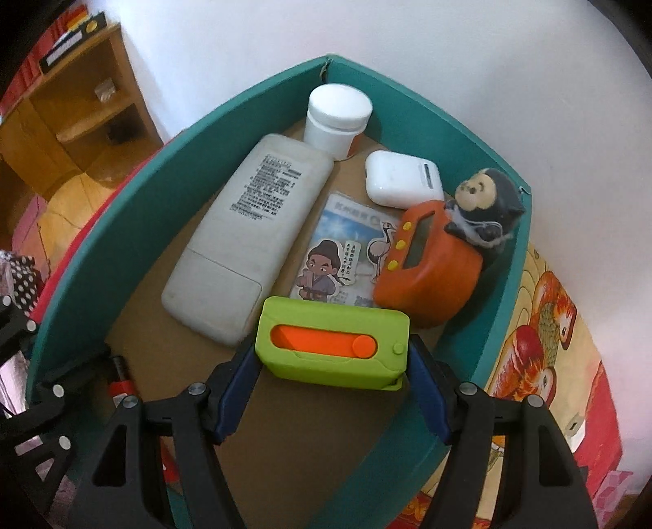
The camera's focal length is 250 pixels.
Question: Give the depth of the spot at (275, 223) relative to the camera. Round it.
Answer: 12 cm

Question: Give the depth of the spot at (200, 256) relative to the camera. Round it.
Answer: 11 cm

Question: Give the depth of the spot at (215, 145) relative to the camera. Round it.
Answer: 12 cm

Question: Give the depth of the spot at (333, 407) relative to the camera. Round it.
Answer: 12 cm

